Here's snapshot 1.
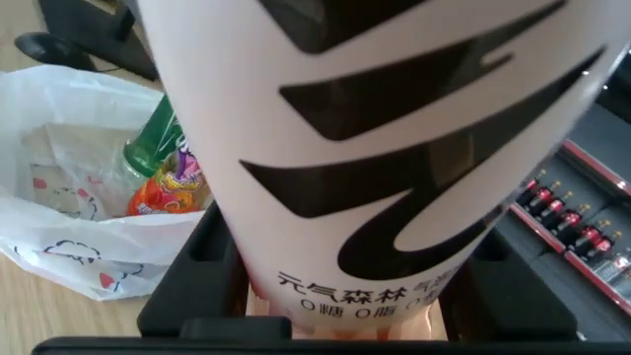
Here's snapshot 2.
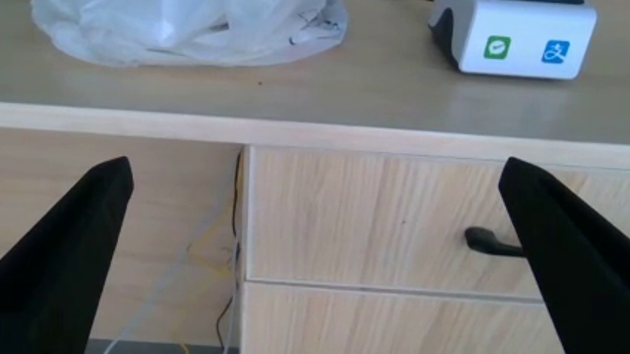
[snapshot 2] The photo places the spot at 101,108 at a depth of 303 millimeters.
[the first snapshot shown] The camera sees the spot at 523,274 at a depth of 78 millimeters.
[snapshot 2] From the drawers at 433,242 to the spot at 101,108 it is 258 millimeters.
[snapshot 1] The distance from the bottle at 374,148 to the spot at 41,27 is 691 millimeters.
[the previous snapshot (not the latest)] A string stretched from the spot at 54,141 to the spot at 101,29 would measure 427 millimeters.
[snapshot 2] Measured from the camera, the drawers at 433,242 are 374 millimeters away.
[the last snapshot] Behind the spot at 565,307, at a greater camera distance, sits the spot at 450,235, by 266 millimeters.
